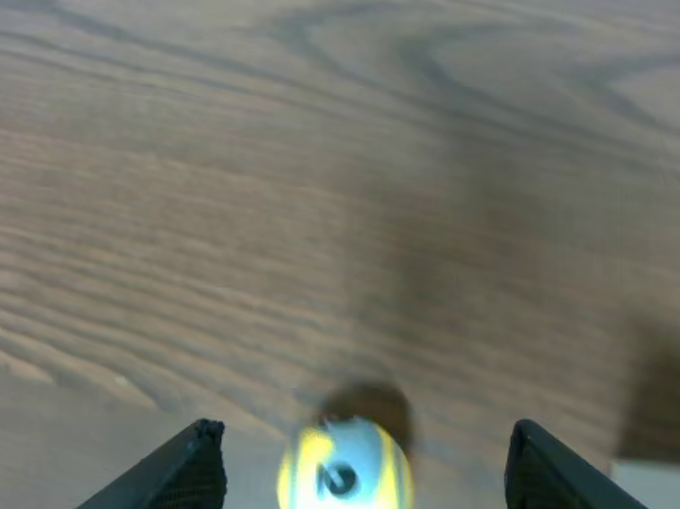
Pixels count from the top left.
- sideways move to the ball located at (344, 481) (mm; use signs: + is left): 4
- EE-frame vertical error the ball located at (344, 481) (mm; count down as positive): 91
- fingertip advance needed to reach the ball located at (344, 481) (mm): 73
